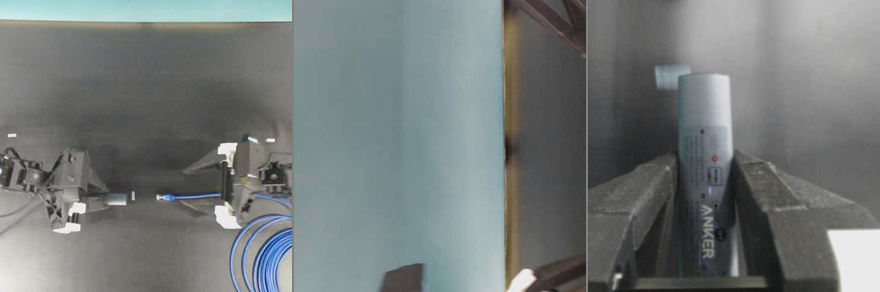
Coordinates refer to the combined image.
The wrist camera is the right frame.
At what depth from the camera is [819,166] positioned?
212 millimetres

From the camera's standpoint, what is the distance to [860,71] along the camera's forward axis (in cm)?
21.5

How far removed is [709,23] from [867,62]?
0.090 meters

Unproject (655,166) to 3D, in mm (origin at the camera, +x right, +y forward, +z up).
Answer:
(-27, 133, -7)

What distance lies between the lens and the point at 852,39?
0.212m

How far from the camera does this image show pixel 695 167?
0.495 ft

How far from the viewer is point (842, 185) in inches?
8.52

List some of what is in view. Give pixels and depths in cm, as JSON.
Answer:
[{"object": "hub", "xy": [704, 121], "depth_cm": 15.3}]

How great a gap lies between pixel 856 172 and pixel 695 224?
10.9 cm

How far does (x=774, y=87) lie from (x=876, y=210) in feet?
0.296

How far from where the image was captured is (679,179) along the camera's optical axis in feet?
0.503

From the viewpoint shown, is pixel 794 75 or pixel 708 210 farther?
pixel 794 75

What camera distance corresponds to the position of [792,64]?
20.6 cm

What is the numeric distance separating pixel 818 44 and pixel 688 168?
4.14 inches

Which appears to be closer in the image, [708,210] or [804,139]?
[708,210]

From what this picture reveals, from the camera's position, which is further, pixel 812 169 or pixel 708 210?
pixel 812 169

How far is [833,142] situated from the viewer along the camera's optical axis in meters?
0.213

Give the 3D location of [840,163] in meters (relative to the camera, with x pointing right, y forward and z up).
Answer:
(0.058, 0.215, -0.009)
